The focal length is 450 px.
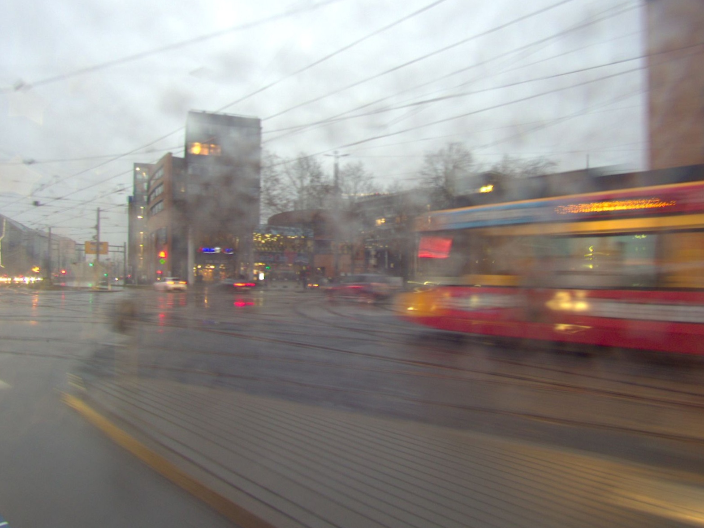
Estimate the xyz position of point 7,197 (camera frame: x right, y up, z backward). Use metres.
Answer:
(-18.36, 3.44, -22.39)

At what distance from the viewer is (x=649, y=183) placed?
7.96 metres

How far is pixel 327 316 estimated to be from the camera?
664 inches

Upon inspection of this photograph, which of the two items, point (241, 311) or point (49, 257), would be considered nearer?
point (241, 311)

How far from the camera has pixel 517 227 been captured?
1112 cm

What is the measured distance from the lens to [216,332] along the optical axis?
11201 millimetres

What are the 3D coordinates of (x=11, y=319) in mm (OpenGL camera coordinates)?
(-11546, -1828, -14283)

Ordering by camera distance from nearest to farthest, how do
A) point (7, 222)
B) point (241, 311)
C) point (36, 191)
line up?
point (241, 311) < point (36, 191) < point (7, 222)

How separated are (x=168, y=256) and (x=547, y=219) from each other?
77.7 meters

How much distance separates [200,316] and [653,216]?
13.6 metres

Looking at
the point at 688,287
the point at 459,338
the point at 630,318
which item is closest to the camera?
the point at 688,287

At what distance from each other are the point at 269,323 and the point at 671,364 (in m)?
9.76

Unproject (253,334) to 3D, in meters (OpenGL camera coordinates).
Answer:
(-2.50, -1.73, -11.09)

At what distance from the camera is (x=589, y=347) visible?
8.56 metres

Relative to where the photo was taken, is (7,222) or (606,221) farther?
(7,222)

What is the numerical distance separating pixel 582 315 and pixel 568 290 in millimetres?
493

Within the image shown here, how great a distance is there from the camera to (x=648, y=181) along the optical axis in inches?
314

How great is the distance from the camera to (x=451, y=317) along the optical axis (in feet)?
33.5

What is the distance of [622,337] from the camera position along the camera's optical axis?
26.6ft

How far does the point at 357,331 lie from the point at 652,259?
6.60 meters

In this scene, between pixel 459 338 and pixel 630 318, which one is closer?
pixel 630 318

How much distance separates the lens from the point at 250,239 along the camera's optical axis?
180 feet

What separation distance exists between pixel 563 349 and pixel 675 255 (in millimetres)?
2386
